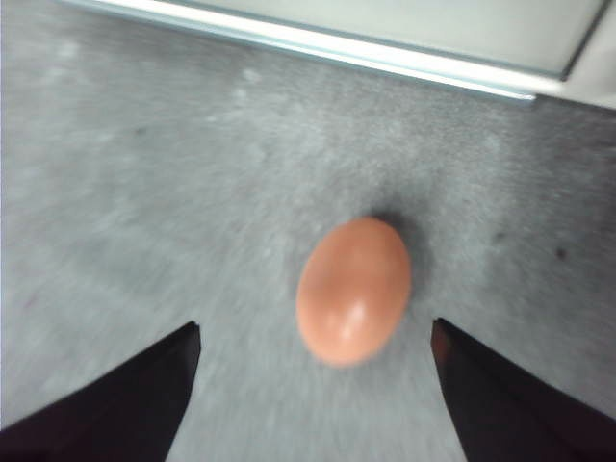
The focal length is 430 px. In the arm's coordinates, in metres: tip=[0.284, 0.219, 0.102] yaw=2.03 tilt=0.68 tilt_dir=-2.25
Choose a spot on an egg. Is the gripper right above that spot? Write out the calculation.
Egg: at (353, 289)
Where the gripper would land: (351, 334)
Gap right in the image ≈ 0.001 m
Gap up in the image ≈ 0.016 m
Image right, in the arm's axes = (cos(yaw), sin(yaw)) = (cos(2.03), sin(2.03)) = (-0.443, 0.896)
Image up, in the arm's axes = (-sin(yaw), cos(yaw)) = (-0.896, -0.443)
Move = gap right × image right + gap up × image up = 0.001 × (-0.443, 0.896) + 0.016 × (-0.896, -0.443) = (-0.015, -0.006) m
Target = tip + move = (0.284, 0.219) + (-0.015, -0.006) = (0.269, 0.213) m
Length of the move = √((-0.015)² + (-0.006)²) = 0.016 m
Lined up (within 0.02 m)? 0.016 < 0.02, so yes
